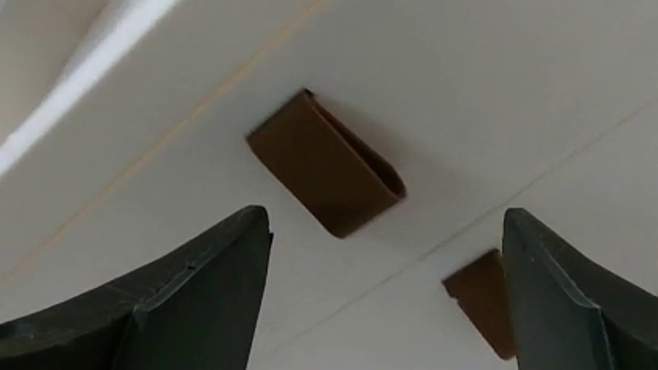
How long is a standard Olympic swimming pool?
50 metres

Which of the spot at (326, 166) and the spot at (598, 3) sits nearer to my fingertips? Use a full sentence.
The jaws are nearer to one of the spot at (326, 166) and the spot at (598, 3), namely the spot at (326, 166).

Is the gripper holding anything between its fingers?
No, there is nothing held between the gripper's fingers.

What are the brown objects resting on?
They are resting on a pale, whitish surface with thin lines across it.

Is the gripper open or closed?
It is open.

